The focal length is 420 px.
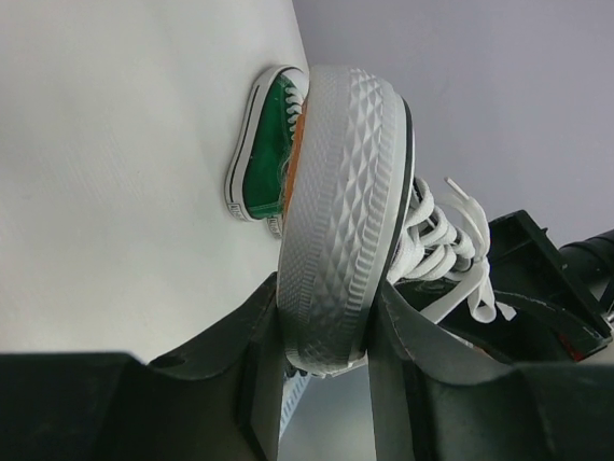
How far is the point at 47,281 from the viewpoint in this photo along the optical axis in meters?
0.300

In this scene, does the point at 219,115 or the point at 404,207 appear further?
the point at 219,115

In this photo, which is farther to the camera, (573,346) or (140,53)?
(140,53)

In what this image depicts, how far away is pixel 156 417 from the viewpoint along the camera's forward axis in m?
0.042

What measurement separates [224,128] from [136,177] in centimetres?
15.1

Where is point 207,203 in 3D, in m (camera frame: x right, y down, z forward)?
(-0.108, -0.030, 0.463)

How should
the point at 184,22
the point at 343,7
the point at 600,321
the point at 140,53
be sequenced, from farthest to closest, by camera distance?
1. the point at 343,7
2. the point at 184,22
3. the point at 140,53
4. the point at 600,321

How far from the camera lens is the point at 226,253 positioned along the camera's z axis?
0.488m

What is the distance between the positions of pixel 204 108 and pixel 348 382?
0.565 m

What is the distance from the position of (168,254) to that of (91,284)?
0.282ft

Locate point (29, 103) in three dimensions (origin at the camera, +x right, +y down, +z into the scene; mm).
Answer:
(-192, -88, 296)

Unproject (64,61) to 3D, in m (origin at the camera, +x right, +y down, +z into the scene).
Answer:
(-0.183, -0.127, 0.320)

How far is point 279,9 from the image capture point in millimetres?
644

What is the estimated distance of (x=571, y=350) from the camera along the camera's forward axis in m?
0.264

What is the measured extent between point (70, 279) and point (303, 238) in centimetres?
27.3

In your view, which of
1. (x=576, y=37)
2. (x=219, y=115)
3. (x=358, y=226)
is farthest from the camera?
(x=576, y=37)

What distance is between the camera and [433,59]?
70.2 centimetres

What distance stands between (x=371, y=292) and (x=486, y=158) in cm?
72.5

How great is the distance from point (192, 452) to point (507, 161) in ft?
2.620

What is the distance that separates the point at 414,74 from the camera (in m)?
0.723

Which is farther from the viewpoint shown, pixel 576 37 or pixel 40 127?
pixel 576 37

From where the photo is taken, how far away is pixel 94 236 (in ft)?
1.101

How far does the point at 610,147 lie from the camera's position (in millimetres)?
675
